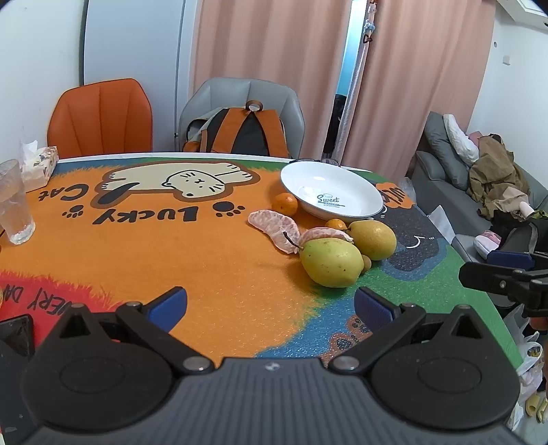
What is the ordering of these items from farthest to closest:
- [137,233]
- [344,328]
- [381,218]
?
1. [381,218]
2. [137,233]
3. [344,328]

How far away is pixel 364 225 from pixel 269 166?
30.8 cm

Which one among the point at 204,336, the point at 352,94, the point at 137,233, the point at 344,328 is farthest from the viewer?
the point at 352,94

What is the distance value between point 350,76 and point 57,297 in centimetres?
192.7

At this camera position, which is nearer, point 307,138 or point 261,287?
point 261,287

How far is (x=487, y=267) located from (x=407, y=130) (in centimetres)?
206.8

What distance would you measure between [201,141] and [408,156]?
6.117 ft

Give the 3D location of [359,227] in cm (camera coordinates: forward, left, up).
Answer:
(35.3, -12.6, 0.2)

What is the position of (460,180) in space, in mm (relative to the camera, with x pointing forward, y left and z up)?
(1644, -1557, 397)

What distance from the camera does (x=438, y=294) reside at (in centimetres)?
33.3

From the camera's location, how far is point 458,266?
0.398 m

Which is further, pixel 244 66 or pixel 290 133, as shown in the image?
pixel 244 66

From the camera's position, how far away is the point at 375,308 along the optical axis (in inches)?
4.39

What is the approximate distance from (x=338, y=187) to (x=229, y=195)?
23.4cm

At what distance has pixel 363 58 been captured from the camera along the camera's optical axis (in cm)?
134.0

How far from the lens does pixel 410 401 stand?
0.135 ft

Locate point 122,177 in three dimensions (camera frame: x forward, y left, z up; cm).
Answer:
(46.2, 31.3, 10.7)

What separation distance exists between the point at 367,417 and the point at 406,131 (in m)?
2.198

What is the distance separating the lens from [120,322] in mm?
78

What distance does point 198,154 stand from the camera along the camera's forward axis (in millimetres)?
593

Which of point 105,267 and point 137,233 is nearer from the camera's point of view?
point 105,267

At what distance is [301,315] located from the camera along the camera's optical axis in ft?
0.927

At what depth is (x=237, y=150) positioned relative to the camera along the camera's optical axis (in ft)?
2.610
